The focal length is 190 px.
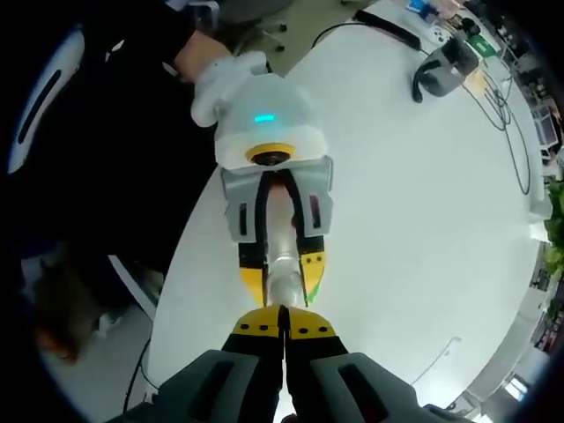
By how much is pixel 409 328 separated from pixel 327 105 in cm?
37.1

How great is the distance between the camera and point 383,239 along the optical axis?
0.22m

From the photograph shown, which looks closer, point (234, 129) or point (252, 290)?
point (234, 129)

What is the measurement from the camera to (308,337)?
0.07 m

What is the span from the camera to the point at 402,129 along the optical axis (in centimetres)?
21.8

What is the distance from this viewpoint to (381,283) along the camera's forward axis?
22.5cm

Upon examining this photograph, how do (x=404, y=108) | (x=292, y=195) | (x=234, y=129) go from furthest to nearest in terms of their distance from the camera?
(x=404, y=108) → (x=292, y=195) → (x=234, y=129)

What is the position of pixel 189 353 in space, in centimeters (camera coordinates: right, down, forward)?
(-17.6, 23.8, 22.7)

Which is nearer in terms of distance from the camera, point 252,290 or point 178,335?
point 252,290

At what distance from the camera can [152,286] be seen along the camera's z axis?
11.22 inches

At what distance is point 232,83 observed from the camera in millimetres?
80

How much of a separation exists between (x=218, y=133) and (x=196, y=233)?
0.17 metres

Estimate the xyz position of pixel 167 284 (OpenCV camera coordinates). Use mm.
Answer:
(-181, 98, 220)

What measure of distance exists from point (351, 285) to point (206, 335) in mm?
227

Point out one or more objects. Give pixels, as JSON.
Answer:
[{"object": "bottle", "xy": [280, 263]}]

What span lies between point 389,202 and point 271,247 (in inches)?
6.41

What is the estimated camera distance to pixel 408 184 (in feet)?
0.72

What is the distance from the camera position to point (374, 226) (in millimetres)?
222
